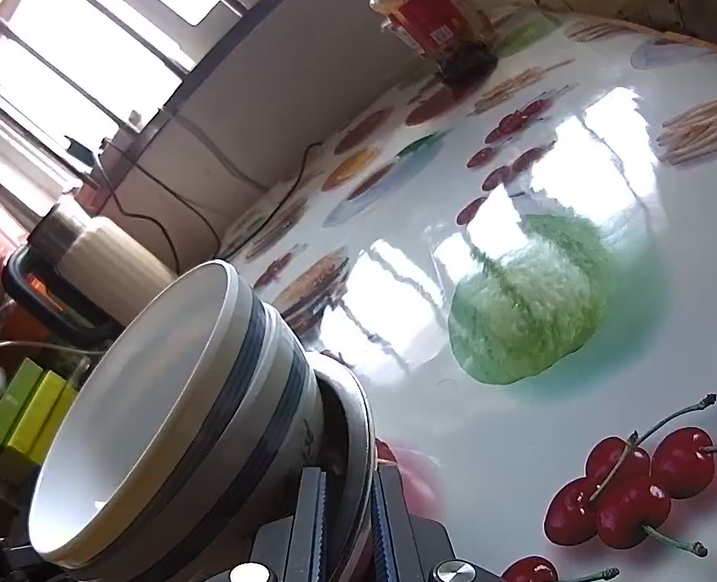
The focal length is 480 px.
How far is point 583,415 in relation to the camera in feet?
0.405

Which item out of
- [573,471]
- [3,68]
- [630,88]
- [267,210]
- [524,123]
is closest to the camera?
[573,471]

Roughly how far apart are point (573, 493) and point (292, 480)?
0.244 feet

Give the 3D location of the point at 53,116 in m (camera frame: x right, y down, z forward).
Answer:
(-0.556, -0.348, 0.718)

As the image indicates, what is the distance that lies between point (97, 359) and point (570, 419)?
79.2cm

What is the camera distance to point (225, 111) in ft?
2.253

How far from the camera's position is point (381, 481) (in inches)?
4.16

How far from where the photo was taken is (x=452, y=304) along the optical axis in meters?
0.204

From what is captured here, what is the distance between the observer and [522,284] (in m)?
0.181

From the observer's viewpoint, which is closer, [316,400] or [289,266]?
[316,400]

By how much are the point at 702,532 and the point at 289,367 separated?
0.113 m

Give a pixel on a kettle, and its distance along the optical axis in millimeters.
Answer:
[92,265], 553 millimeters

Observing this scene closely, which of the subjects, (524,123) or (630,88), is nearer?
(630,88)

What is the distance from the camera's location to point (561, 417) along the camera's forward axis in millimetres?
129

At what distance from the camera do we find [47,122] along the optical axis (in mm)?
723

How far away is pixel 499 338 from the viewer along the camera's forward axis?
0.171m

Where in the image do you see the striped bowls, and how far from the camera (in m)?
(185, 428), 0.095 m

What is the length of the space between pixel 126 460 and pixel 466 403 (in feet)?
0.433

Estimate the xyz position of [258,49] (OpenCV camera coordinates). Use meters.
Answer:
(-0.142, -0.360, 0.629)
